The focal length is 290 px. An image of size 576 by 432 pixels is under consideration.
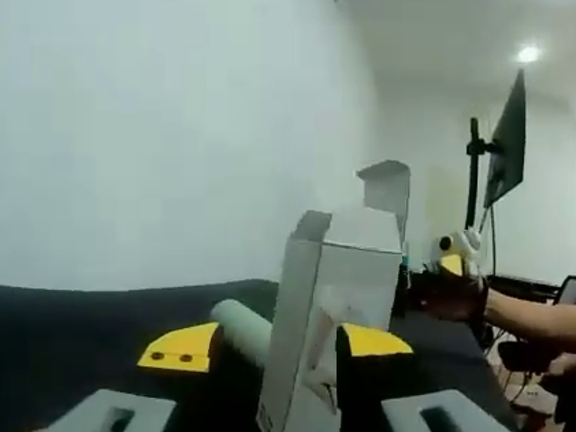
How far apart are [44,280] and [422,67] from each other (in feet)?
8.756

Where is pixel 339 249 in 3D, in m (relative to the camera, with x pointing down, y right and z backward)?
(0.022, 0.033, -0.183)

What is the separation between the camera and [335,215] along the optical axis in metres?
0.186

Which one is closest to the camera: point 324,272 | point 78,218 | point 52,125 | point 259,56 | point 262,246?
point 324,272

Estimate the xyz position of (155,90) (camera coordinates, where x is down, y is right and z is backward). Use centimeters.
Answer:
(-26.5, -28.3, -53.0)

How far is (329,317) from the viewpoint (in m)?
0.186

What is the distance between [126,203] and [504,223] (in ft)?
8.469

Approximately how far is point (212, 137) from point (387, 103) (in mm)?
2297

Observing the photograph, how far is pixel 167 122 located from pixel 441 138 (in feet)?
7.891

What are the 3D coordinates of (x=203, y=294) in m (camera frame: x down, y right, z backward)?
(0.185, -0.196, -0.638)

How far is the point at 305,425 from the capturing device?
0.186m

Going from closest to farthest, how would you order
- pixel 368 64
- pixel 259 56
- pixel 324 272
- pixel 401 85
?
pixel 324 272, pixel 259 56, pixel 368 64, pixel 401 85

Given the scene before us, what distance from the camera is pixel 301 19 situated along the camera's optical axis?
1.051m

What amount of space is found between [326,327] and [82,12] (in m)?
0.607

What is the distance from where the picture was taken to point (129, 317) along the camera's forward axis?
383mm

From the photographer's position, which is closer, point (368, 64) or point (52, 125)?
point (52, 125)

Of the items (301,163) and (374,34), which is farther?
(374,34)

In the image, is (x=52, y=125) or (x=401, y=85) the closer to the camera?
(x=52, y=125)

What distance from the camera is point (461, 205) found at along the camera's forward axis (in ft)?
7.103

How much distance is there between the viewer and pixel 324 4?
1.255 m

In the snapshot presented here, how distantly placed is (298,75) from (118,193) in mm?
876

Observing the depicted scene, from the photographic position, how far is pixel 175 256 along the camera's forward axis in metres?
0.648

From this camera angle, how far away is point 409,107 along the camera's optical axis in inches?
94.51
